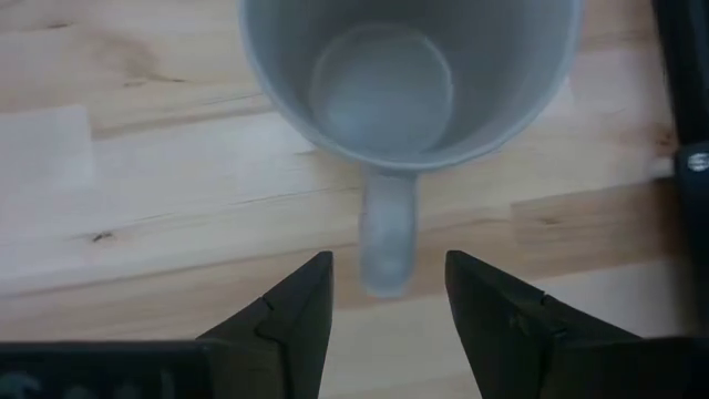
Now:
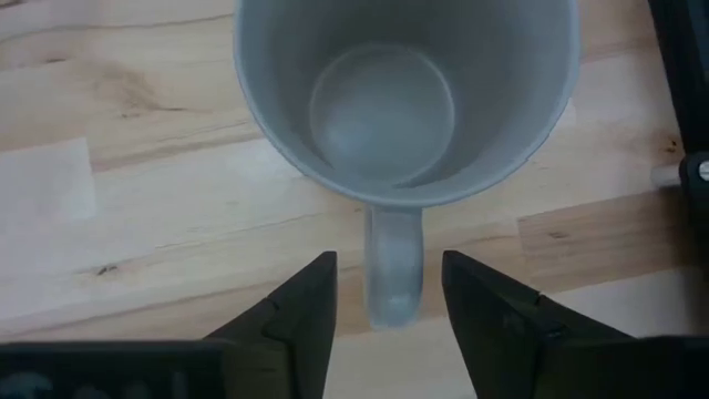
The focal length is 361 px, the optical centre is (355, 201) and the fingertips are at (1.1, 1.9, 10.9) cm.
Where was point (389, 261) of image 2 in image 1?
[382, 225]
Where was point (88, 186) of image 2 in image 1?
[87, 154]
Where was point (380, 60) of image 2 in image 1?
[384, 40]
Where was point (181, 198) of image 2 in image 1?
[181, 170]
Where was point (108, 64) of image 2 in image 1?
[111, 32]
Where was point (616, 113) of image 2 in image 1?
[613, 105]
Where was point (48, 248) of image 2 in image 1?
[44, 213]
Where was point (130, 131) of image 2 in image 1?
[132, 100]
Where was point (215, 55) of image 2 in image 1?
[221, 28]
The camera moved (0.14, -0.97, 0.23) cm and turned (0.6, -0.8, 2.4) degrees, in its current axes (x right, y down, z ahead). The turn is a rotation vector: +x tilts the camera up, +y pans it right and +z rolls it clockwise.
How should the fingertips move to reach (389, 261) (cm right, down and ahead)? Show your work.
In image 1: (382, 225)
Lens distortion: small
With the camera's turn undone = (382, 225) rotated by (-0.6, 0.8, -2.4) degrees = (388, 228)
Shift in y = 228 − 261 = -33 px
Pixels from centre = 228 − 201 = 27 px
Depth = (focal length × move down − pixels from centre × move ahead) ÷ shift = (361 × (-0.97) − 27 × 0.23) ÷ (-33) = (-350.17 − 6.21) ÷ (-33) = -356.38 ÷ (-33) = 10.8 cm
Right of the camera = (x − centre x) × depth ÷ focal length = (389 − 355) × 10.8 ÷ 361 = 1.0 cm
Down from the camera = (y − centre y) × depth ÷ focal length = (261 − 201) × 10.8 ÷ 361 = 1.8 cm
Offset = (right, down, depth) − fingertips = (1.0, 1.8, 10.8) − (1.1, 1.9, 10.9) = (-0.1, -0.1, -0.1) cm
Between the fingers? yes
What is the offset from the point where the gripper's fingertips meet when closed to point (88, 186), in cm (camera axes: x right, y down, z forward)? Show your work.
In image 1: (87, 154)
Lens distortion: small
With the camera's turn undone = (87, 154) rotated by (-0.6, 0.8, -2.4) degrees = (93, 169)
Shift in y = 169 − 186 = -17 px
Pixels from centre = 169 − 201 = -32 px
Depth = (focal length × move down − pixels from centre × move ahead) ÷ shift = (361 × (-0.97) − (-32) × 0.23) ÷ (-17) = (-350.17 − (-7.36)) ÷ (-17) = -342.81 ÷ (-17) = 20.2 cm
Right of the camera ≈ -15.2 cm
Down from the camera ≈ -0.8 cm
Offset = (right, down, depth) − fingertips = (-15.2, -0.8, 20.2) − (1.1, 1.9, 10.9) = (-16.3, -2.7, 9.3) cm
Between the fingers? no
